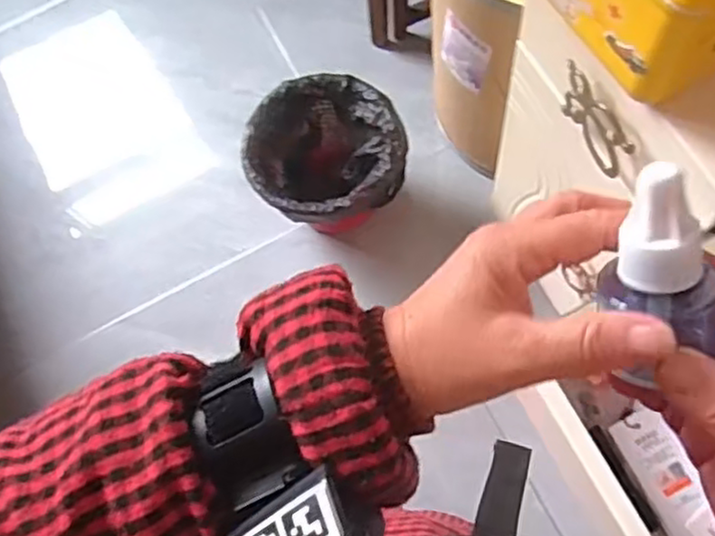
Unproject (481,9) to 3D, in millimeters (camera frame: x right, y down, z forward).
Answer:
(168, -349, 935)

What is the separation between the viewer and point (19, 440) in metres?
0.280

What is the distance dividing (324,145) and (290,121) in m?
0.087

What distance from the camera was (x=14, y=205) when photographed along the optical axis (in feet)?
4.532

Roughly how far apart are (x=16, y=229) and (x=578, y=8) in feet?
3.898

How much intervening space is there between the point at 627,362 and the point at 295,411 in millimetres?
115

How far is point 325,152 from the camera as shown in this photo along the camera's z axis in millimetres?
1323

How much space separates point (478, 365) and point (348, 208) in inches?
34.56

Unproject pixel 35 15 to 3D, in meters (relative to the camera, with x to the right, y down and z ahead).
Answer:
(-0.735, -0.577, 1.593)

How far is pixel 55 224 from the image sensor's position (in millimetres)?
1420

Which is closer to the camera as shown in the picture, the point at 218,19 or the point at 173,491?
the point at 173,491

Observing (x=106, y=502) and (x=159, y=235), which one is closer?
(x=106, y=502)

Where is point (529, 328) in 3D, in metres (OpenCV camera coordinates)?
(0.061, 0.021, 0.248)

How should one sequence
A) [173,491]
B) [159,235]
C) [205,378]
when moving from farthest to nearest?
[159,235] > [205,378] > [173,491]

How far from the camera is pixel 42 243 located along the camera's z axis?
4.609 feet

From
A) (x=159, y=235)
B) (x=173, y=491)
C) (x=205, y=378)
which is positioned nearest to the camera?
(x=173, y=491)

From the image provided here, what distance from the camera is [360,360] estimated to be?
0.818 feet

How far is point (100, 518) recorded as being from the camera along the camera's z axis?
0.254 meters

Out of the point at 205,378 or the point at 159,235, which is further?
the point at 159,235

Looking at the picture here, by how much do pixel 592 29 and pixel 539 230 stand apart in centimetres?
38.3

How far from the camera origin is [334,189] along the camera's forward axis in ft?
4.501

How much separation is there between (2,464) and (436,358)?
169 mm

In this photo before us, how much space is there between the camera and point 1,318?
1.394 meters
